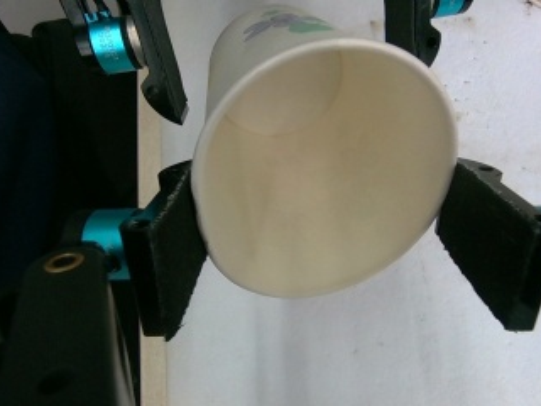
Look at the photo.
Which is closer: the point at (504,285), the cup @ (318,195)? Return JSON.
=> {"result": "point at (504,285)"}
How far is the point at (357,252) from where the picture was taken in mm? Return JSON.
=> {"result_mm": 105}
How far is the point at (97,46) located from the cup @ (318,195) in mm? Return JSON.
=> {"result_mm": 82}
I want to know how far the point at (222,356) is from the camera. Report lengths in mm. Return JSON.
=> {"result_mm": 190}
Depth reading at the point at (19,141) in mm? Return JSON.
=> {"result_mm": 268}
I want the depth gap: how far behind the point at (97,46) is the point at (484,354) in mm? Return JSON.
=> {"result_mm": 78}
depth from camera for the point at (320,217)
Report lengths in mm. Return JSON.
=> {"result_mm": 116}
